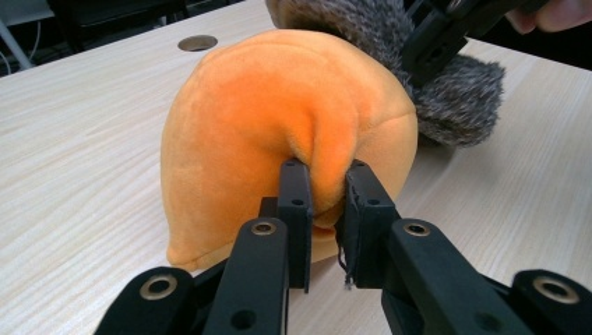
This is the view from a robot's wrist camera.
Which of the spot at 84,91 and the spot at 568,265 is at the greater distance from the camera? the spot at 84,91
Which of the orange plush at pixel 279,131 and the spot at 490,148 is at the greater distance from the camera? the spot at 490,148
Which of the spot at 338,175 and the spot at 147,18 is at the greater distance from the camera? the spot at 147,18
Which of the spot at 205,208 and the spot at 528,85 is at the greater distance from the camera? the spot at 528,85
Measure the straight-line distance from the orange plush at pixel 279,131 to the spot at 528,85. Estimated: 33.7 centimetres.
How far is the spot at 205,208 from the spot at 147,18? 140.3 centimetres or so.
